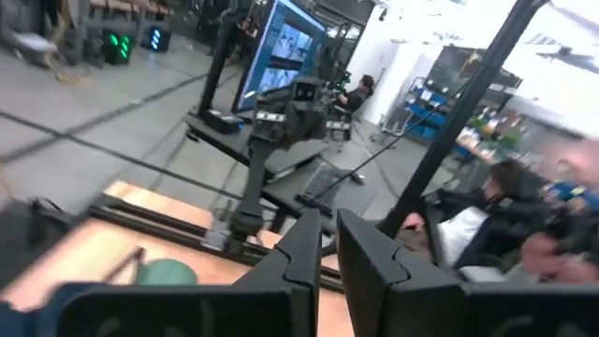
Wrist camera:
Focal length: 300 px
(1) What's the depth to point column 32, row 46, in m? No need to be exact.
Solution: 3.7 m
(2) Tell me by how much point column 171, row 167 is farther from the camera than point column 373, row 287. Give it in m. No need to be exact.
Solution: 2.7 m
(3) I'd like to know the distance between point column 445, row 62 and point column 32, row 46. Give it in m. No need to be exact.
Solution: 5.9 m
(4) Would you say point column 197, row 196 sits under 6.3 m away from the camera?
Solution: yes
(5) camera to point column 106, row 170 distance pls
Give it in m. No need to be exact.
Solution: 2.4 m
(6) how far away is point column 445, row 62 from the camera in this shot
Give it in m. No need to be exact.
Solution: 5.1 m
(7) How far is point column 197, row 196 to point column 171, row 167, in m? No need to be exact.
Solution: 0.5 m
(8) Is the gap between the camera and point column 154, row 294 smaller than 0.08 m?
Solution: yes
